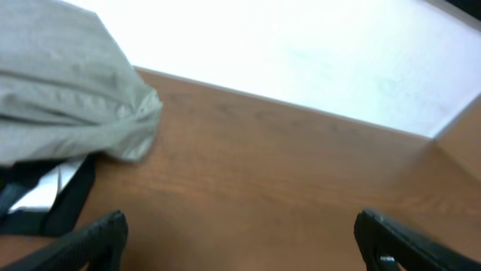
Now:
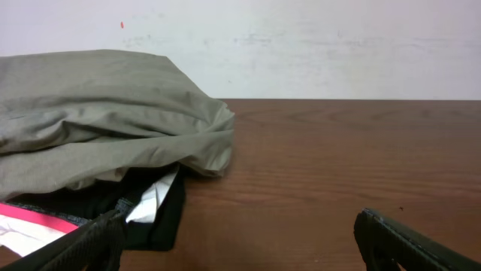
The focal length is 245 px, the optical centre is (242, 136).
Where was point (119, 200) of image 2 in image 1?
[8, 185]
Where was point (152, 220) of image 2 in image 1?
[48, 207]
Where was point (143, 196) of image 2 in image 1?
[42, 179]
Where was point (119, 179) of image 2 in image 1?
[10, 166]
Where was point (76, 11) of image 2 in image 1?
out of view
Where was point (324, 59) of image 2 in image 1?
[264, 58]
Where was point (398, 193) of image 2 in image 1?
[294, 198]
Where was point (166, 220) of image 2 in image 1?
[67, 205]
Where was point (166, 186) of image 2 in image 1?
[72, 169]
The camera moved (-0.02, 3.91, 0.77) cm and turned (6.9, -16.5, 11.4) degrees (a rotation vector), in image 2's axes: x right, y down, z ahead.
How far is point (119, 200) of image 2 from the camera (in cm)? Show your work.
In image 1: (8, 185)
Lens distortion: small
Without the rotation = (8, 185) rotated by (-6.9, 16.5, -11.4) degrees = (124, 237)
Parallax in y = 237 - 200 = 37 px
Pixels from centre = 237 - 136 = 101 px
Depth = (focal length * move down - pixels from centre * move ahead) / parallax = (245 * 3.91 - 101 * 0.77) / 37 = (957.95 - 77.77) / 37 = 880.18 / 37 = 23.8 cm
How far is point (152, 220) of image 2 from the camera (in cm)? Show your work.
In image 1: (48, 207)
Lens distortion: small
Without the rotation = (48, 207) rotated by (-6.9, 16.5, -11.4) degrees = (155, 254)
Parallax in y = 254 - 220 = 34 px
Pixels from centre = 254 - 136 = 118 px
Depth = (focal length * move down - pixels from centre * move ahead) / parallax = (245 * 3.91 - 118 * 0.77) / 34 = (957.95 - 90.86) / 34 = 867.09 / 34 = 25.5 cm
